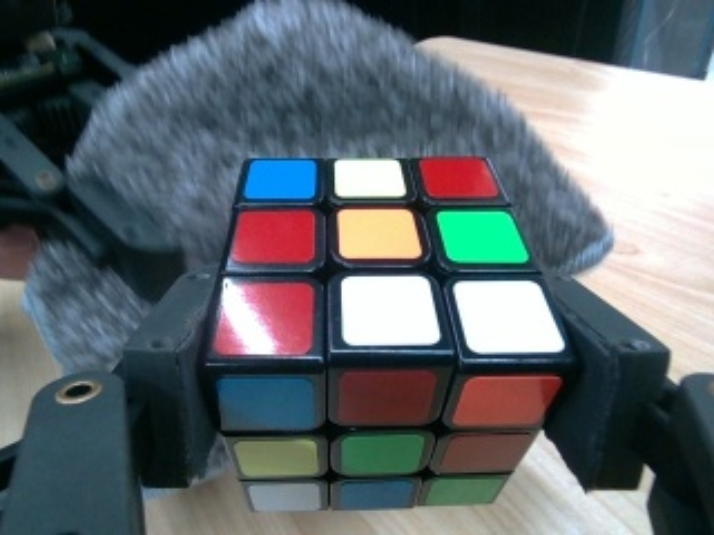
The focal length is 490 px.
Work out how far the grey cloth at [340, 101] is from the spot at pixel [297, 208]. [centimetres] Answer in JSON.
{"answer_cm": 4.8}
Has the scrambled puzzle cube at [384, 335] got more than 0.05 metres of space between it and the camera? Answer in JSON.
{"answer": true}
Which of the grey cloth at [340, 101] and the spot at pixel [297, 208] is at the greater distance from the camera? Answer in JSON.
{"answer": "grey cloth at [340, 101]"}
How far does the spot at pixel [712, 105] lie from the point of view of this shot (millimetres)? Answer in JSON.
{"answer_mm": 400}
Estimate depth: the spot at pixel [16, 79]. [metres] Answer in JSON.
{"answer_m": 0.155}
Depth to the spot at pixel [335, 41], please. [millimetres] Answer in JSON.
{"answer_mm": 124}
